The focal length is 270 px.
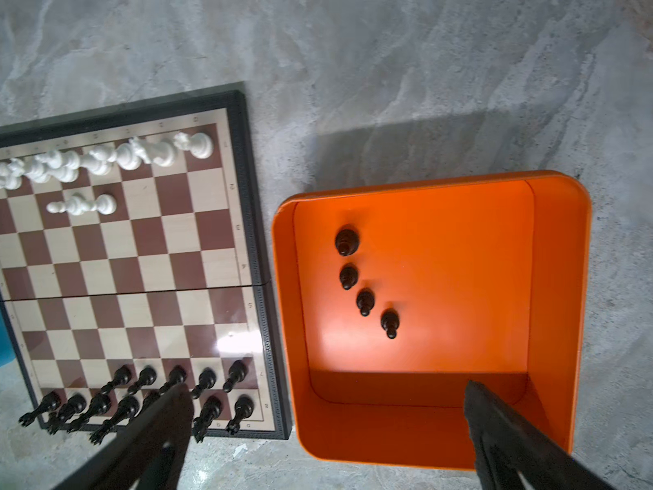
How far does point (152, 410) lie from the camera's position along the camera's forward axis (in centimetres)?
7.6

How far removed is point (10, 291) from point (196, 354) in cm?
20.4

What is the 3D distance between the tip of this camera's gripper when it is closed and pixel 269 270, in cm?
16.2

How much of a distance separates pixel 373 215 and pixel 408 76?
0.098 metres

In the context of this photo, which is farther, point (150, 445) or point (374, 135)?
point (374, 135)

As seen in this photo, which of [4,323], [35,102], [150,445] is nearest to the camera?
[150,445]

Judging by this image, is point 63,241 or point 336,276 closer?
point 336,276

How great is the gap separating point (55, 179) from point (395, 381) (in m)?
0.345

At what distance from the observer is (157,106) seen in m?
0.220

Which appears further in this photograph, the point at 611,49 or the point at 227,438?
the point at 227,438

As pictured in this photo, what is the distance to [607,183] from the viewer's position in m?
0.194

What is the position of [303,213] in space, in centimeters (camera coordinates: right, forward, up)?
(-1.9, 22.8, 2.5)

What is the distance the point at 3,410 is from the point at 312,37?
52.1 centimetres

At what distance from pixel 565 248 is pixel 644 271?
0.311 feet

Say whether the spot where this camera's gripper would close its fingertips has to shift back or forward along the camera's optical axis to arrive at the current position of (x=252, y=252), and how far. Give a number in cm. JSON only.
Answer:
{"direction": "forward", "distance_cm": 13.5}

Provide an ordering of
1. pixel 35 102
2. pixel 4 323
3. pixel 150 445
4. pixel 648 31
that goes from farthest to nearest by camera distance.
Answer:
pixel 4 323 → pixel 35 102 → pixel 648 31 → pixel 150 445

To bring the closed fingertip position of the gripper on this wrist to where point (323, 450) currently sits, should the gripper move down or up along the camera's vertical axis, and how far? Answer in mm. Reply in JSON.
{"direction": "down", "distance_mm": 96}

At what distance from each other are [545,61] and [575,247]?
0.122 meters

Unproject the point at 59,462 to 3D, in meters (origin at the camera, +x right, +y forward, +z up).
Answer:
(-0.325, 0.339, -0.247)

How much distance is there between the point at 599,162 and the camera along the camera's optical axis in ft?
0.631

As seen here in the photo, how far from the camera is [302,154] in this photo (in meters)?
0.223

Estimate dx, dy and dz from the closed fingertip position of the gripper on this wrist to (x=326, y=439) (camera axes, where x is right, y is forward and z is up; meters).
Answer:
(0.001, 0.125, -0.094)

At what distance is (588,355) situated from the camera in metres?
0.219

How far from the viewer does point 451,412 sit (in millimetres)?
238

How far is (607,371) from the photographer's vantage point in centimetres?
21.9

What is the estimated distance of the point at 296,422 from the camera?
0.663 feet

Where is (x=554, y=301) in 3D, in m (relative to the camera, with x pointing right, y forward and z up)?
(0.152, 0.184, -0.035)
